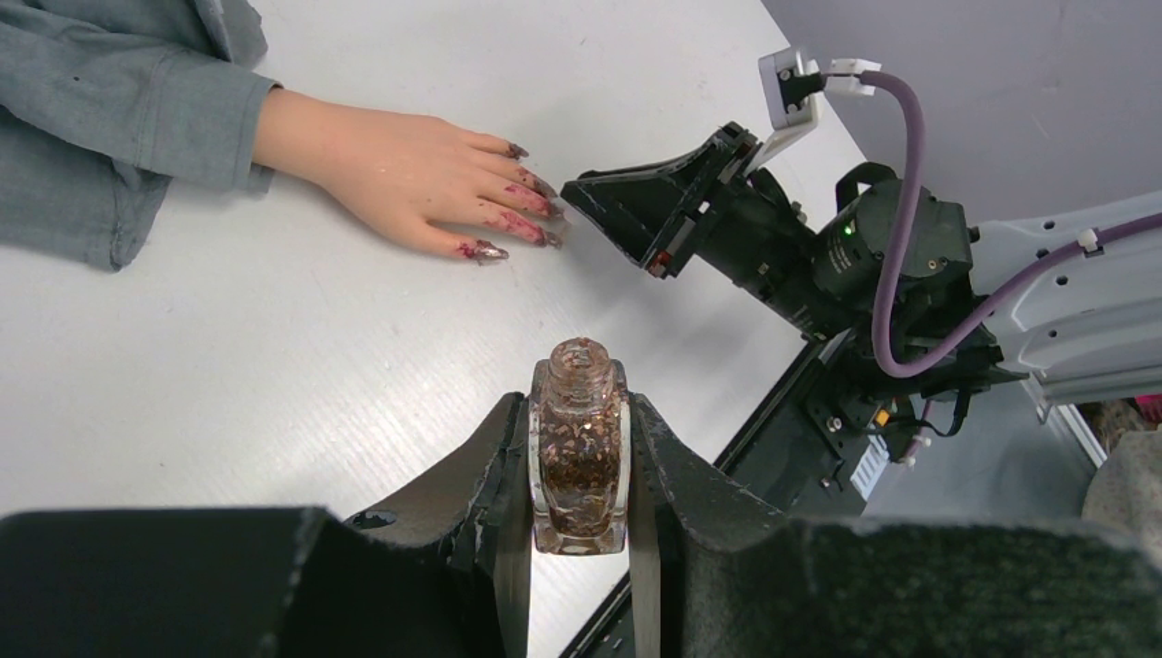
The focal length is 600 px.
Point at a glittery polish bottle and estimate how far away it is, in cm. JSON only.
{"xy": [578, 398], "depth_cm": 12.0}
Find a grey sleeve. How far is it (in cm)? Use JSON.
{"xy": [130, 108], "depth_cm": 28.9}
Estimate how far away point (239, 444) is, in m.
0.322
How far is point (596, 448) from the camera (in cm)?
11.6
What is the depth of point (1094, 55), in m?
0.555
